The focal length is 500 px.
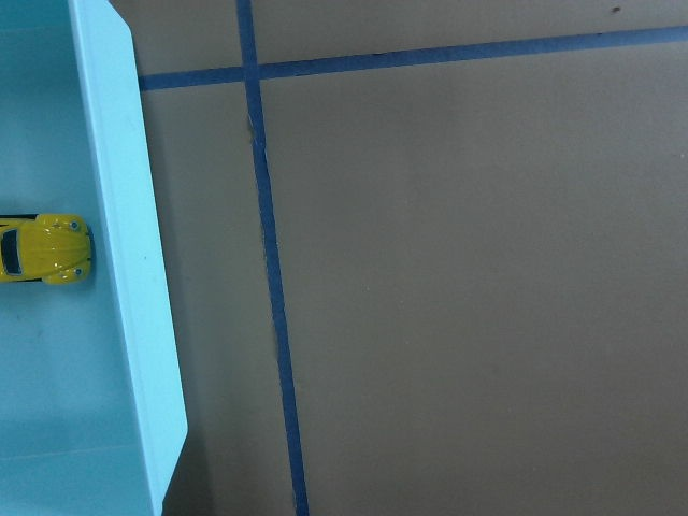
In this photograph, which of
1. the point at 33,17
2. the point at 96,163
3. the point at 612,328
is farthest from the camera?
the point at 612,328

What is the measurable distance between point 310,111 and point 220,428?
0.817 feet

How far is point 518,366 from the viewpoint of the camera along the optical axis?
38.7 cm

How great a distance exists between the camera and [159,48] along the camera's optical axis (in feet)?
1.145

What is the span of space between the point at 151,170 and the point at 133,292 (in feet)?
0.357

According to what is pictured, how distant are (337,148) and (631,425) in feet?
1.047

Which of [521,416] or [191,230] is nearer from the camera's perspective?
[191,230]

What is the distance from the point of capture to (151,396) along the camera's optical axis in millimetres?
300

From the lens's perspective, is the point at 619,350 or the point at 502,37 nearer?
the point at 502,37

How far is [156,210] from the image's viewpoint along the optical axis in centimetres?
36.3

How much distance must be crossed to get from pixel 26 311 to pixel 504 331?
14.14 inches

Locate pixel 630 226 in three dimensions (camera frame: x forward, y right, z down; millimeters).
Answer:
(377, 217, -23)

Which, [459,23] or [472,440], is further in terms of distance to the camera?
[472,440]

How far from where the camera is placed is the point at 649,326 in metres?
0.387

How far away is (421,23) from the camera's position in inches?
13.94

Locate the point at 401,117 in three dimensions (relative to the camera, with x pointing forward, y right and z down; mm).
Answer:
(361, 41, -101)

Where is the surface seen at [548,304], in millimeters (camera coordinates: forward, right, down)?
(382, 156, 37)

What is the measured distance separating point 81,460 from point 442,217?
323 mm

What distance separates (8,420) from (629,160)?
1.664 feet

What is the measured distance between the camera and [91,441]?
37.9cm

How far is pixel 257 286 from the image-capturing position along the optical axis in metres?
0.372

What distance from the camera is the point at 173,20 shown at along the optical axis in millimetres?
347

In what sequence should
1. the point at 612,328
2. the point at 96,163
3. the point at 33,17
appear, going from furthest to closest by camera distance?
the point at 612,328, the point at 33,17, the point at 96,163
